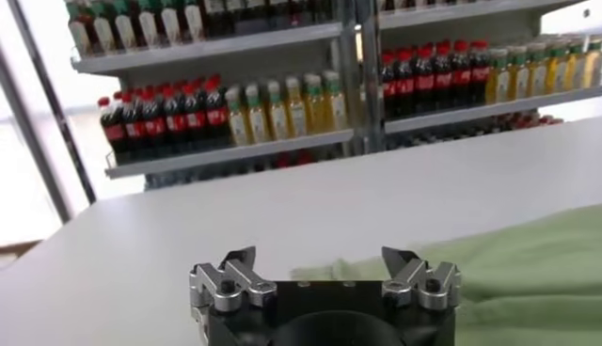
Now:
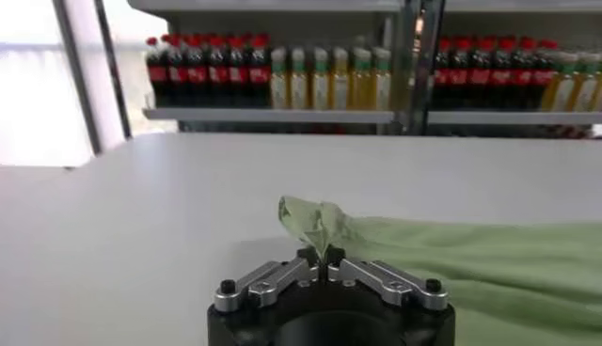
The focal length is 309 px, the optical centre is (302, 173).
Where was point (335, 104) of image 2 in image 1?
[296, 131]
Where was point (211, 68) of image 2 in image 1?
[168, 117]
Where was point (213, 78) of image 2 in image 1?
[172, 127]
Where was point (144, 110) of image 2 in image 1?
[106, 170]
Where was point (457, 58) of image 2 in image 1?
[401, 69]
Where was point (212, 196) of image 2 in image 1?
[174, 255]
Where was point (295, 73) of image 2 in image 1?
[252, 109]
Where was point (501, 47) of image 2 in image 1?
[439, 52]
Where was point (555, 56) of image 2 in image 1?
[487, 53]
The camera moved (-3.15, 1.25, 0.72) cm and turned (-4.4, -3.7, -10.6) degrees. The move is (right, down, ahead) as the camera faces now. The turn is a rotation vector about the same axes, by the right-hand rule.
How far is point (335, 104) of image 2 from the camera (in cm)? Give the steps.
In image 1: (296, 131)
Lens distortion: small
Corrected for the turn = (296, 131) rotated by (4.4, 3.7, 10.6) degrees = (326, 108)
Parallax in x = 326 - 335 = -9 px, too small to triangulate
Depth ≈ 109.1 cm
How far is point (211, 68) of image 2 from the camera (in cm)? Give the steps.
In image 1: (168, 117)
Lens distortion: small
Corrected for the turn = (168, 117) rotated by (4.4, 3.7, 10.6) degrees = (203, 72)
Parallax in x = 203 - 211 = -8 px, too small to triangulate
Depth ≈ 105.3 cm
